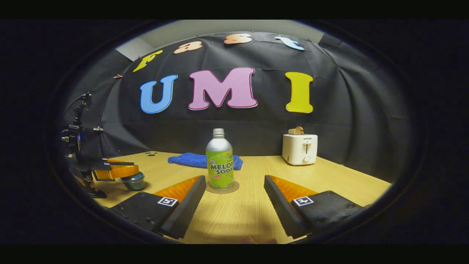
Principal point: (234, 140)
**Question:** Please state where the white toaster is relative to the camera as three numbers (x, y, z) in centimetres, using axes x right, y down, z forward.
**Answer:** (25.7, 1.5, 37.7)

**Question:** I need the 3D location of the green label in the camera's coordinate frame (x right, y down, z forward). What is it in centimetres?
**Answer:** (-3.5, 4.3, 24.1)

